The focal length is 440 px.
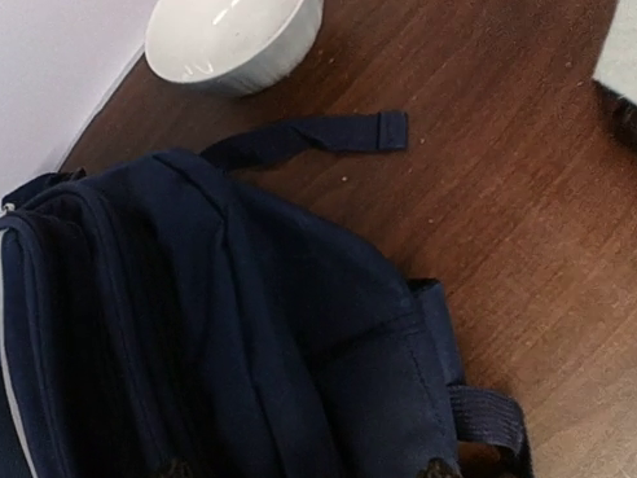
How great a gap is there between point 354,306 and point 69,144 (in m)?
0.35

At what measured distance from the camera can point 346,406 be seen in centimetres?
15.9

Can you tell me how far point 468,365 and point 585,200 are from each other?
0.10m

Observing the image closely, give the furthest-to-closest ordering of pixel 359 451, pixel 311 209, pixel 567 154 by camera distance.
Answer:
pixel 311 209, pixel 567 154, pixel 359 451

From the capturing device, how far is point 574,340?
185 mm

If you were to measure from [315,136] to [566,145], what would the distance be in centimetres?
14.5

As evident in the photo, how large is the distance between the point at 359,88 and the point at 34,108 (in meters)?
0.29

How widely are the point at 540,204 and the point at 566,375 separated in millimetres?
86

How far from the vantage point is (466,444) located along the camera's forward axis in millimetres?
194

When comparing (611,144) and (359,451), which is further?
(611,144)

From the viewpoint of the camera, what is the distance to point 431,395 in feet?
0.51

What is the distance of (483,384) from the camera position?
199 mm

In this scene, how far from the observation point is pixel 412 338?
0.552ft

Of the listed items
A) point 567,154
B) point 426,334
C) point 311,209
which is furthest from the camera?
point 311,209

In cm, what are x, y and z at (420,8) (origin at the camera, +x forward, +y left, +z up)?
(25.0, -6.6, 14.8)

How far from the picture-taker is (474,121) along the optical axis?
225 millimetres

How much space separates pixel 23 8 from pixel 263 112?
227 millimetres

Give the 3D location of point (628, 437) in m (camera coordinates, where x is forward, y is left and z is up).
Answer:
(0.163, -0.155, -0.095)

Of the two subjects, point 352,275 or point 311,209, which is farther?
point 311,209

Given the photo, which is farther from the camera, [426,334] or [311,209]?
[311,209]

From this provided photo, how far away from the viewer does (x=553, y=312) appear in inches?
7.56

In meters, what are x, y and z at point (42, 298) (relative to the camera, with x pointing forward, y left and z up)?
(0.130, 0.096, -0.020)

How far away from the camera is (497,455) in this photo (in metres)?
0.19
